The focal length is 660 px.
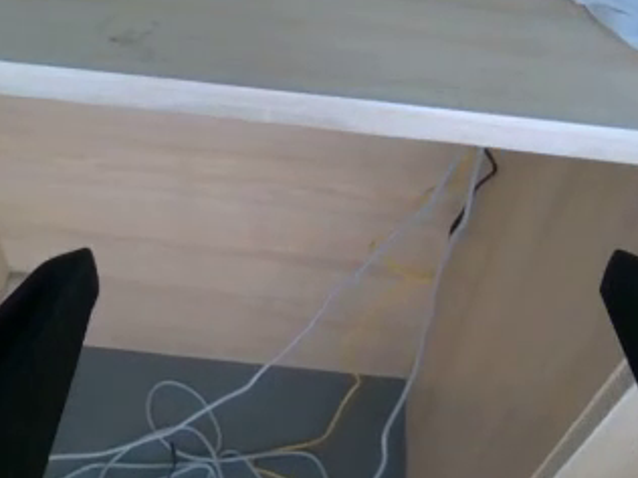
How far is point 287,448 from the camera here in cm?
111.5

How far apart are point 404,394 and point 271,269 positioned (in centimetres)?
35.4

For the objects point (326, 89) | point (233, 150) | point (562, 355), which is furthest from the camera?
point (233, 150)

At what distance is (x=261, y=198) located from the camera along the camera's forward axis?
0.946m

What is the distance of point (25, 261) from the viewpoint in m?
1.060

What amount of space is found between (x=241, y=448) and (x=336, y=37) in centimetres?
90.1

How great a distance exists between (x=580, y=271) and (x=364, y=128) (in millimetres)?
313

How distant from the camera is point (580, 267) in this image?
0.549m

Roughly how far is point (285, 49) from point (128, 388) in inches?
37.87

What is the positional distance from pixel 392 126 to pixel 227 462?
90.7cm

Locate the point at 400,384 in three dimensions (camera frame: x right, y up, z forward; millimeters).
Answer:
(150, -268, 1212)

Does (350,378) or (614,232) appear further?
(350,378)

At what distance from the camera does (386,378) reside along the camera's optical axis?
1.220m

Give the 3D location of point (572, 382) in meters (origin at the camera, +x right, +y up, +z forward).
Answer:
(0.203, -0.116, 0.532)

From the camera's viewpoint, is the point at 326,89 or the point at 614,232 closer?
the point at 326,89

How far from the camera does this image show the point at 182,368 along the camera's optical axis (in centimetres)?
120.2

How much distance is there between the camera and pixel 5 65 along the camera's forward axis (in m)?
0.306

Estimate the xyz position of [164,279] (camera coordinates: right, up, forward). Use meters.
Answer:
(-0.249, -0.067, 1.076)

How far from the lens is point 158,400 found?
1.155 meters

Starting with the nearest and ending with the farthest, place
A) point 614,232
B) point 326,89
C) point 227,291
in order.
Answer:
1. point 326,89
2. point 614,232
3. point 227,291

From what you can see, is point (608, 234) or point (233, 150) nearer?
point (608, 234)

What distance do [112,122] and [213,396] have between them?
0.526 meters

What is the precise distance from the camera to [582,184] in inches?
22.42
